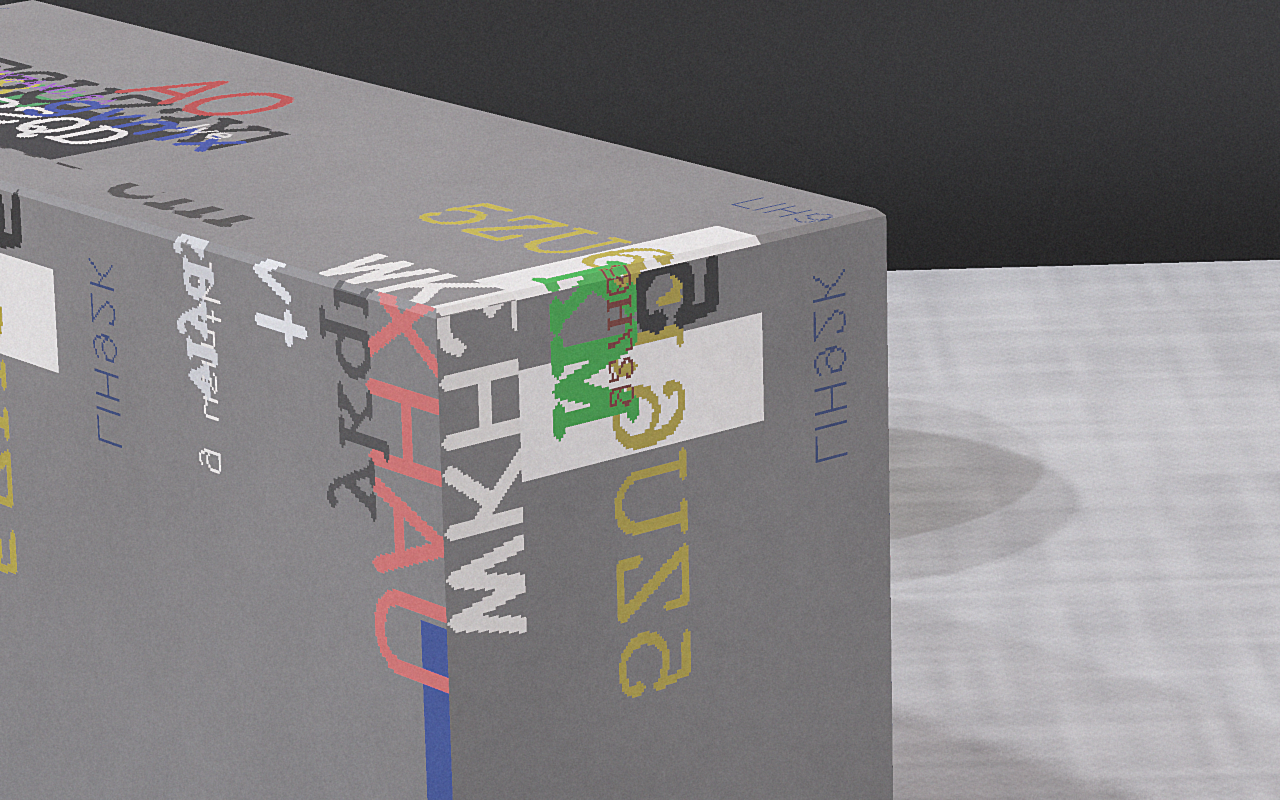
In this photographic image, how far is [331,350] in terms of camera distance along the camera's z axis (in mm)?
561

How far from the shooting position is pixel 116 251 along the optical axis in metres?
0.59

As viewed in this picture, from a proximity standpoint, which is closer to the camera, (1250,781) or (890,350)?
(1250,781)

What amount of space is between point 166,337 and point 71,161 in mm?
39

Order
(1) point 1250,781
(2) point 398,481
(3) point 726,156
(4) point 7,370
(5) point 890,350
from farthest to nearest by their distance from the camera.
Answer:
(3) point 726,156 > (5) point 890,350 > (1) point 1250,781 > (4) point 7,370 > (2) point 398,481

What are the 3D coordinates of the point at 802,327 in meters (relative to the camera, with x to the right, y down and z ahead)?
(0.018, -0.008, 0.579)

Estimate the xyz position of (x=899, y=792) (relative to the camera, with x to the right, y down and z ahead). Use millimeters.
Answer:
(33, 50, 687)

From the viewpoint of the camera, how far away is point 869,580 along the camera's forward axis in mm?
593

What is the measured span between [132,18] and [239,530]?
403 mm

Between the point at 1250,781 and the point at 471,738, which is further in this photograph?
the point at 1250,781

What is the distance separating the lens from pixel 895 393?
86.9cm

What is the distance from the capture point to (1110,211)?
0.99m

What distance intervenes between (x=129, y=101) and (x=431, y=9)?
331 millimetres

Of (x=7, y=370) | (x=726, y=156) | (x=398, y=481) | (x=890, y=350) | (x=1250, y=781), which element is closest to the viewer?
(x=398, y=481)

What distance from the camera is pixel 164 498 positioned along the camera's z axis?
591 millimetres

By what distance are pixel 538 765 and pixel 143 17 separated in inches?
16.84

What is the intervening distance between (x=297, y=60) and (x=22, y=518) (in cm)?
36.8

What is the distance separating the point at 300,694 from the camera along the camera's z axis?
578 mm

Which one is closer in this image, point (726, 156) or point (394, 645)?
point (394, 645)

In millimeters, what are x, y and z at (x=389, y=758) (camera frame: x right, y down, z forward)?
(-27, 38, 567)

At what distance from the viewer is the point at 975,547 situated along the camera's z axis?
0.79 metres

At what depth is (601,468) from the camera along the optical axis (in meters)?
0.56

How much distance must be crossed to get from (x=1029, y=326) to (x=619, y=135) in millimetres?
107
